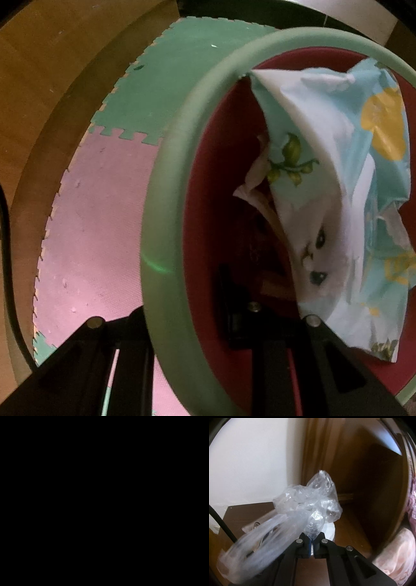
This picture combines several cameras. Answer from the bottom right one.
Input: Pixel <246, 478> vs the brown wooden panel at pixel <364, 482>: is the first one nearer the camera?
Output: Yes
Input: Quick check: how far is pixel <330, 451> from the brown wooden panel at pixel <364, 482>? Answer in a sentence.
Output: The straight-line distance between pixel <330, 451> and the brown wooden panel at pixel <364, 482> is 13.4 cm.
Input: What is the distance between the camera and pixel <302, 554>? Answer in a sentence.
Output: The estimated depth of pixel <302, 554> from the camera is 6.5 cm.
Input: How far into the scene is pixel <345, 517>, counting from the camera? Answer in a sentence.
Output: Looking through the camera, pixel <345, 517> is about 21.6 cm away.
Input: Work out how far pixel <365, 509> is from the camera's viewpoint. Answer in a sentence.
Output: Seen from the camera, pixel <365, 509> lies at a depth of 19.5 cm.
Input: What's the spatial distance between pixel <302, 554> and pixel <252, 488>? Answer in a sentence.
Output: A straight line from pixel <302, 554> to pixel <252, 488> would be 21.8 cm long.
